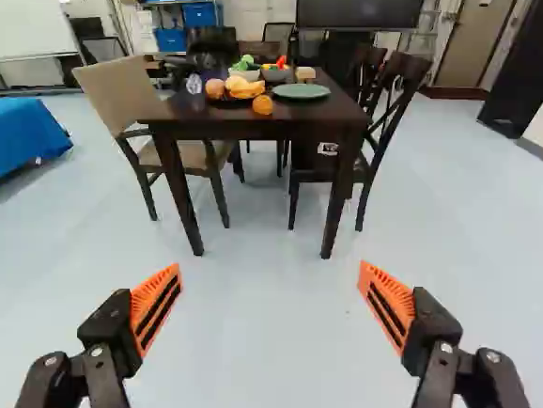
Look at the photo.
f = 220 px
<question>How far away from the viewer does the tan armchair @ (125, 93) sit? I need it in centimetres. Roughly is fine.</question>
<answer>108</answer>
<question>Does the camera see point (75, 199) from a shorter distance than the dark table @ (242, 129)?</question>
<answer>No.</answer>
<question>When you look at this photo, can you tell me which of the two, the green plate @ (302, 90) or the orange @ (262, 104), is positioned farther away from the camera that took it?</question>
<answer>green plate</answer>
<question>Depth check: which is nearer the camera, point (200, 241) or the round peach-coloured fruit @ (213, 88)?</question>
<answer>round peach-coloured fruit @ (213, 88)</answer>
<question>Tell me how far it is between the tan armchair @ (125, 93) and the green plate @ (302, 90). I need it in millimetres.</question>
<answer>833</answer>
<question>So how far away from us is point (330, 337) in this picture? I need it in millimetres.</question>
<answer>868</answer>
